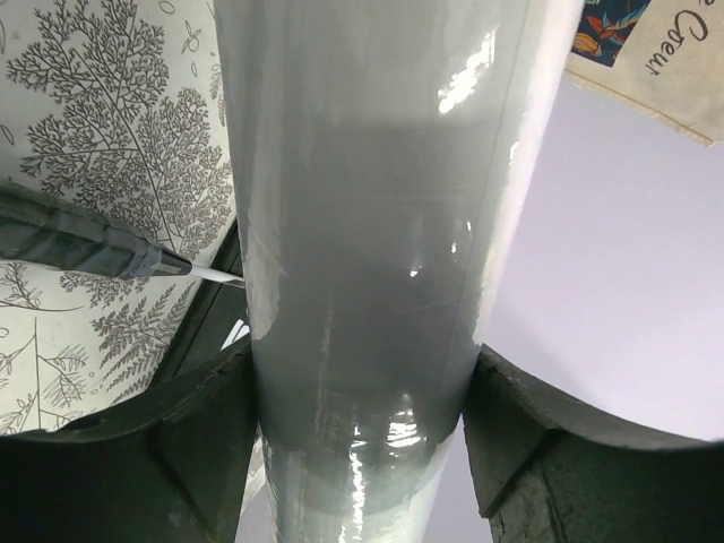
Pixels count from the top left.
Is the tube at [362, 226] further back in the scene than the spot at pixel [663, 131]? Write 1 for yes and 0 for no. Answer: 0
Depth estimate for the spot at pixel [378, 177], please. In cm, please. Answer: 7.5 cm
Identify the one closer to the camera: the spot at pixel [455, 524] or the spot at pixel [266, 139]. Answer: the spot at pixel [266, 139]
